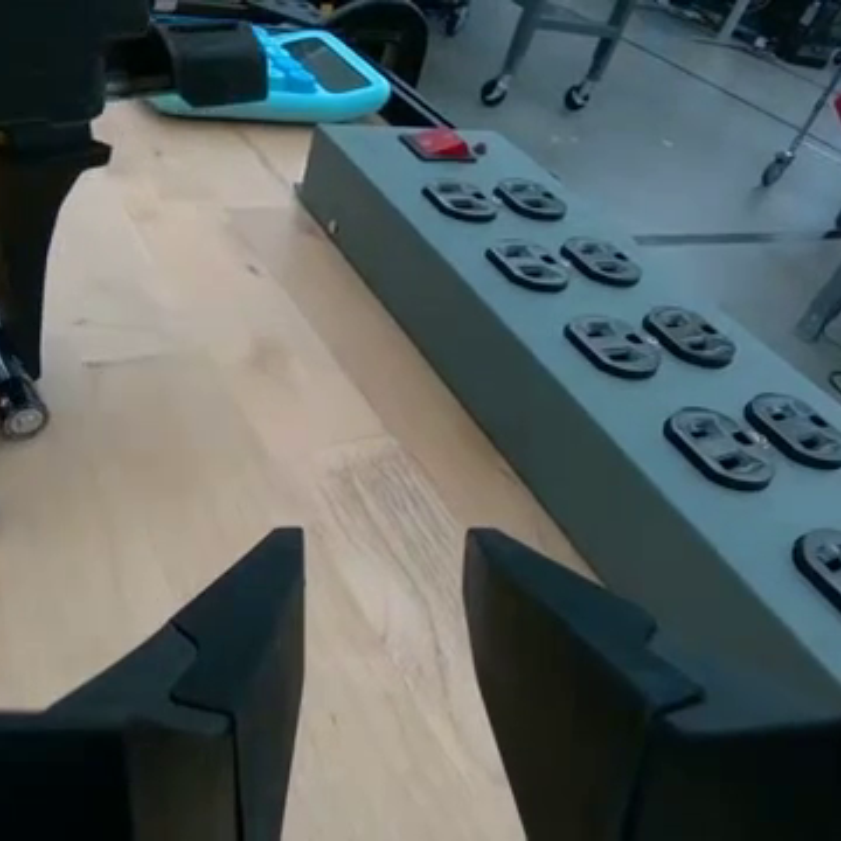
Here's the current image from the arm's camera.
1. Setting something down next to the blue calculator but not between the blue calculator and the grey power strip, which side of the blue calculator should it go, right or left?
left
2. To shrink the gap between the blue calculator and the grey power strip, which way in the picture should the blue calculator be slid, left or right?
right
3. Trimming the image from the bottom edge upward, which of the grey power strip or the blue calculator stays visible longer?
the blue calculator
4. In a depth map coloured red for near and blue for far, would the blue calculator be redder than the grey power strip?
no
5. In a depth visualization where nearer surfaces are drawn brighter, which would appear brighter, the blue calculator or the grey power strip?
the grey power strip
